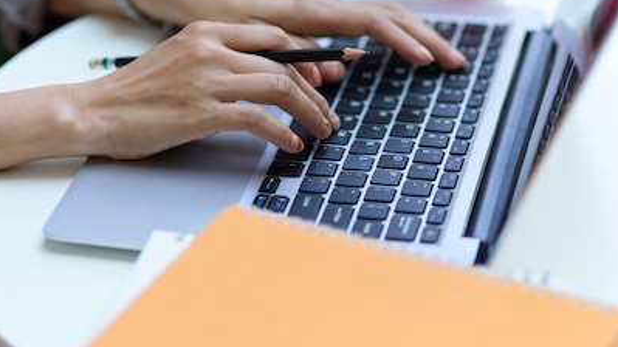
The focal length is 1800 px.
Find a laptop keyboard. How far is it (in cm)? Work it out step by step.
Location: (389, 141)
Endpoints: (309, 219), (507, 27)
Apparent size = √((507 − 309)² + (219 − 27)²) = 276 px
True size ≈ 16.4 cm
Depth = focal length × true size / apparent size = 1800 × 16.4 / 276 = 107.0 cm
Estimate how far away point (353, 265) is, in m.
0.925
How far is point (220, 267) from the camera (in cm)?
92.9
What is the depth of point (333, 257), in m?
0.930
